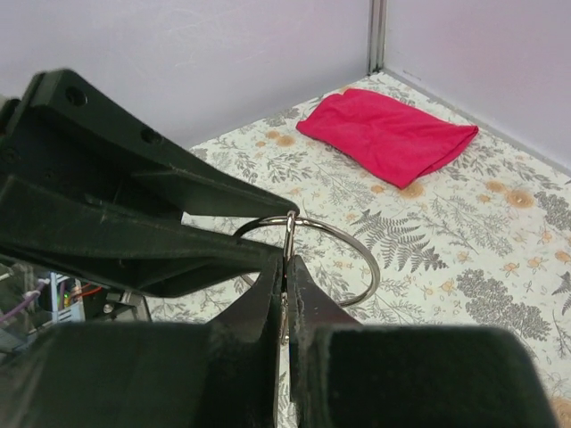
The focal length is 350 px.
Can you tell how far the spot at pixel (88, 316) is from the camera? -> Approx. 50.6 centimeters.
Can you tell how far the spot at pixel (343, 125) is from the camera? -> Approx. 72.0 centimeters.
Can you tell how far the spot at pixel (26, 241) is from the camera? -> Approx. 12.0 centimeters.
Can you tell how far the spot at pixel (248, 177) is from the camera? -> Approx. 67.8 centimeters.
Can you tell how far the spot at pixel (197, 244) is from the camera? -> Approx. 15.3 centimeters.
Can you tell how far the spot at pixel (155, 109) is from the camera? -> Approx. 75.2 centimeters.
